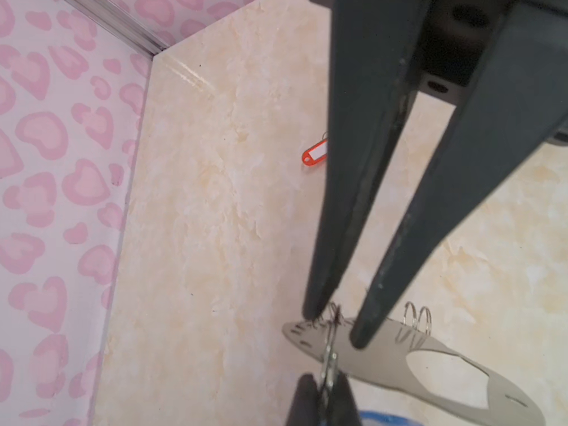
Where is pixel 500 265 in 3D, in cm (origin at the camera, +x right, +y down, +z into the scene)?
(18.8, 4.2, 31.6)

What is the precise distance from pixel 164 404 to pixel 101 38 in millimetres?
588

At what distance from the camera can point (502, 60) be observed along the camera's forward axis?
65 millimetres

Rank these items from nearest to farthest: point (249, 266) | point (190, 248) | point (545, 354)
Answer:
point (545, 354), point (249, 266), point (190, 248)

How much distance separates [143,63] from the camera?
77.6cm

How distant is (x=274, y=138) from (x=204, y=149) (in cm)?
13.3

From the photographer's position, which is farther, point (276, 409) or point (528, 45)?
point (276, 409)

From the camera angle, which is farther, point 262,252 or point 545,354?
point 262,252

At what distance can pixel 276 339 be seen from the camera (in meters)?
0.431

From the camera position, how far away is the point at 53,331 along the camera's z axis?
586mm

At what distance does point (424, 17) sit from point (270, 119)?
1.519 ft

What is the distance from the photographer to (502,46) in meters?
0.065

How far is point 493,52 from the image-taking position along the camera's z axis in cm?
6.6

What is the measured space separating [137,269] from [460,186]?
59.2cm

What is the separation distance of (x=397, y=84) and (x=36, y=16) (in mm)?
734

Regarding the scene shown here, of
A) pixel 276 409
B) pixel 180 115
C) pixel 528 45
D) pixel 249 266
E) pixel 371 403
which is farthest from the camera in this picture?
pixel 180 115

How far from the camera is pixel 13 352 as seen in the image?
546 millimetres

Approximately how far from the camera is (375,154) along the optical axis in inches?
3.18

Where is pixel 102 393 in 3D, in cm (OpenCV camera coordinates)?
(-24.8, 23.2, 57.7)

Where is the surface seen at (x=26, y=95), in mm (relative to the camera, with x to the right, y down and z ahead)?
(-380, -167, 595)

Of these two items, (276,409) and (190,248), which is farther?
(190,248)

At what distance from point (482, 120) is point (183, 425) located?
500 millimetres

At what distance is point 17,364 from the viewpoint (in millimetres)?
547
